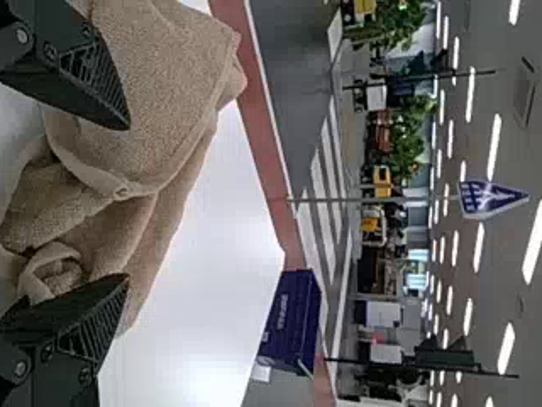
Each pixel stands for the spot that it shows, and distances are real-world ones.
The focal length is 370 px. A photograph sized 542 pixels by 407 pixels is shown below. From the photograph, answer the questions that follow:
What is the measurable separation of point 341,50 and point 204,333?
24.754ft

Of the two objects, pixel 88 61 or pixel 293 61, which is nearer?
pixel 88 61

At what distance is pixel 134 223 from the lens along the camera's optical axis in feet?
0.858

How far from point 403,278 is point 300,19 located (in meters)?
7.533

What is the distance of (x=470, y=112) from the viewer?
8.043m

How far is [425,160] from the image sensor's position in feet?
36.368

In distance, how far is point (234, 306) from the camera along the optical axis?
1.707 feet

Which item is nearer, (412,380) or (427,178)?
(412,380)

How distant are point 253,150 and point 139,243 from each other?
2.574 meters

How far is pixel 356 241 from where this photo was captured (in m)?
8.244

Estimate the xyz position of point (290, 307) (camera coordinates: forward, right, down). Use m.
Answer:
(2.167, 0.115, 0.614)

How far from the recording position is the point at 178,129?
9.54 inches

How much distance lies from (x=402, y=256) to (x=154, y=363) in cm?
1007.6

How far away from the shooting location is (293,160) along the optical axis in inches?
152.96

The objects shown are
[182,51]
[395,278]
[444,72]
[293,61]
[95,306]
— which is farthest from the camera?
[395,278]

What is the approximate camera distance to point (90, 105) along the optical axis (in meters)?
0.179

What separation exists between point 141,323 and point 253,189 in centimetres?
31.1

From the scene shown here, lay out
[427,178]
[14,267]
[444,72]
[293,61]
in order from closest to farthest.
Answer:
[14,267] < [293,61] < [444,72] < [427,178]

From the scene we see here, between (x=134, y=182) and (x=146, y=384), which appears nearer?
(x=134, y=182)

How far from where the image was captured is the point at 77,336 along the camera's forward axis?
145 millimetres

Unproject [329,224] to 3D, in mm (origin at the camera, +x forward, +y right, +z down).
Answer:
(5612, 889, 322)

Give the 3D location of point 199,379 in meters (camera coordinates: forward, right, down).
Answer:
(0.423, -0.083, 0.203)

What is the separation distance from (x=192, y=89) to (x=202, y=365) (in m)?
0.327
